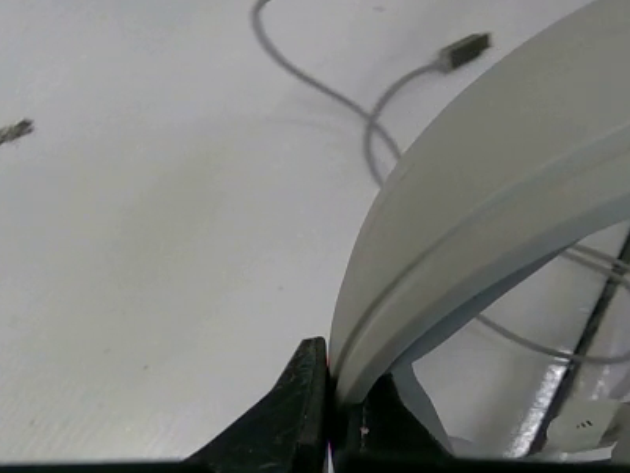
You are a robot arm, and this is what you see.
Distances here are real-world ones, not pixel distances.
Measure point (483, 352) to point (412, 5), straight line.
27.4 cm
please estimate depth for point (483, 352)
39.4 cm
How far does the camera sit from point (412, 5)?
49.0 cm
